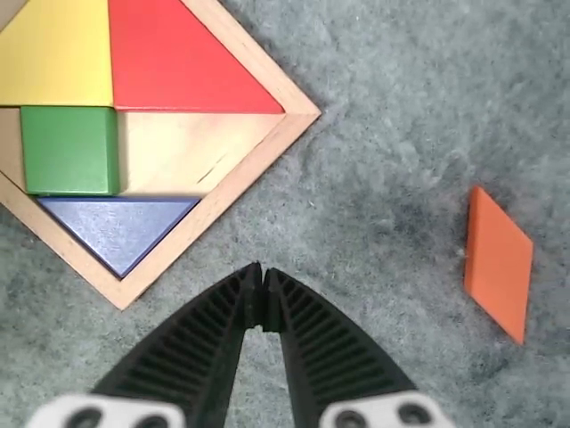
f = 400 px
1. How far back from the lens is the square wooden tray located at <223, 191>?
0.169 m.
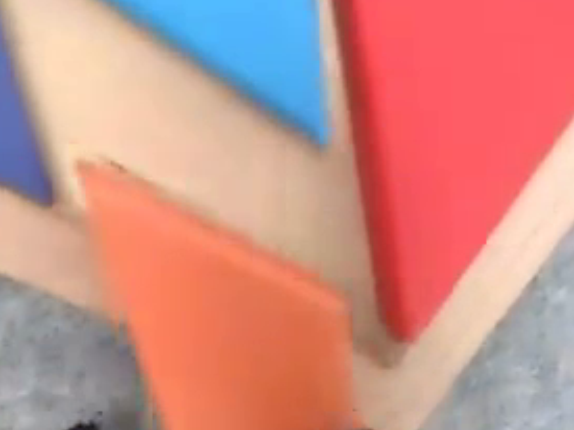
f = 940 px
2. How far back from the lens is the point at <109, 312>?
0.116 m.
